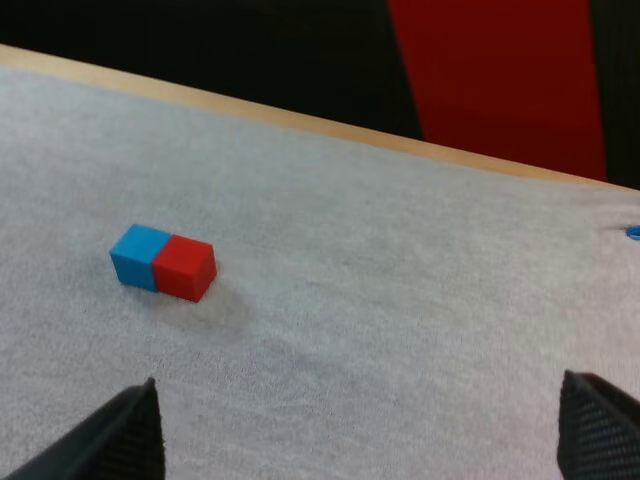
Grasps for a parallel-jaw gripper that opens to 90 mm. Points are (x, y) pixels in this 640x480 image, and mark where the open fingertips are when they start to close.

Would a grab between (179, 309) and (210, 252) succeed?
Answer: Yes

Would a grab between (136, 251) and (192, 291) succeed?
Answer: No

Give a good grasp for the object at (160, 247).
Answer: [[108, 278], [206, 295]]

